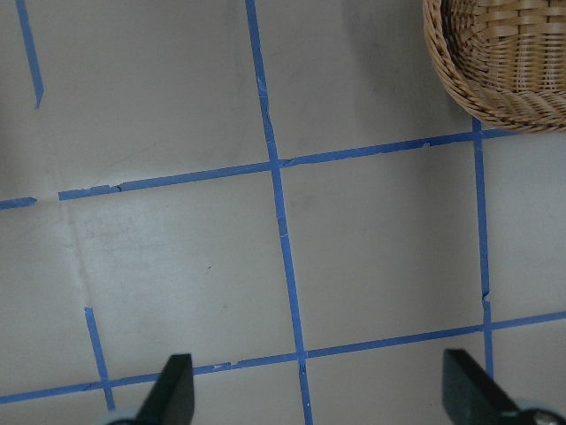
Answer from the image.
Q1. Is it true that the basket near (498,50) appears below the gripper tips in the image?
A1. No.

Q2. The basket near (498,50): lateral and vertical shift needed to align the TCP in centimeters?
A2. Needs 21.8 centimetres to the right and 20.0 centimetres up to point at the basket.

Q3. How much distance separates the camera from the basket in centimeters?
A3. I'd estimate 44.3 centimetres.

